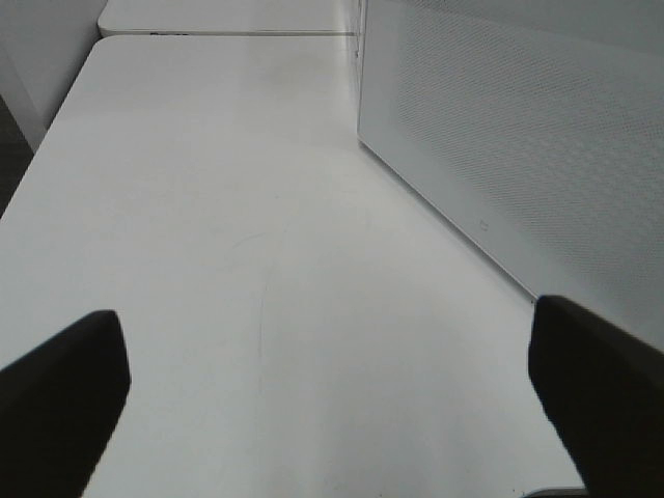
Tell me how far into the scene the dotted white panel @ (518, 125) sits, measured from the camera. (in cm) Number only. 34.4
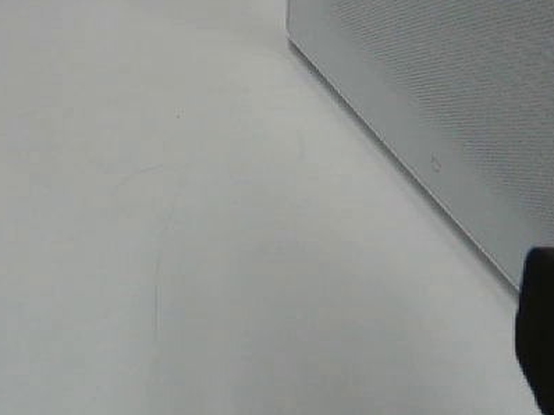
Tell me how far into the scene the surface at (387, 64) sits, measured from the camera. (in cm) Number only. 45.3
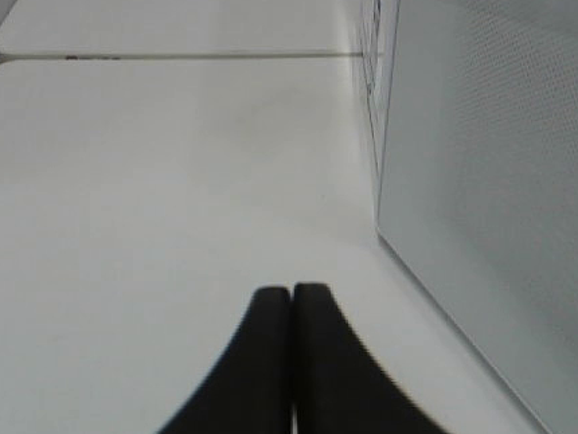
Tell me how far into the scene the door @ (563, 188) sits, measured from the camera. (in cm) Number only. 28.1
